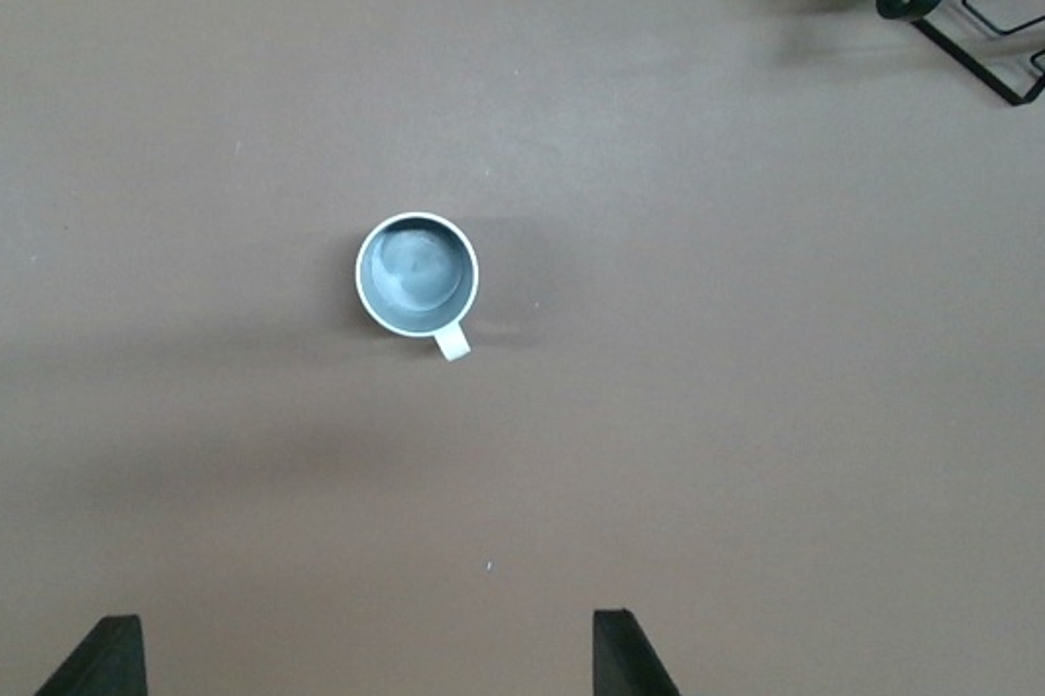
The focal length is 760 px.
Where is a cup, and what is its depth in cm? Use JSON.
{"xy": [414, 264], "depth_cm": 59.4}
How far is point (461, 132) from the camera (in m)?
0.587
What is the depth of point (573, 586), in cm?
64.9
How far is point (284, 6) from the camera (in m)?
0.571
